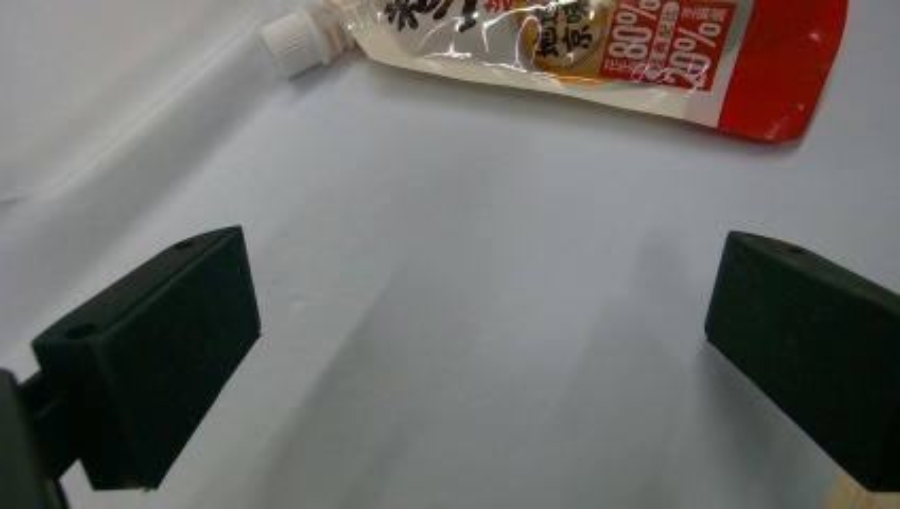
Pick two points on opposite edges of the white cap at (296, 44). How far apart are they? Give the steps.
Actual size ≈ 1.8 cm
Edges: (274, 56), (321, 32)
Size in pixels = √((321 - 274)² + (56 - 32)²) = 53 px
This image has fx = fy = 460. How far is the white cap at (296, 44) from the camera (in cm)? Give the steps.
Depth = focal length × actual size / size in pixels = 460 × 1.8 / 53 = 15.6 cm
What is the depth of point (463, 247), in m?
0.126
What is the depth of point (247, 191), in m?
0.147
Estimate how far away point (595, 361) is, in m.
0.108
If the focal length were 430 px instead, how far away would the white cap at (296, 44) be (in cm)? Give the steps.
Depth = focal length × actual size / size in pixels = 430 × 1.8 / 53 = 14.6 cm
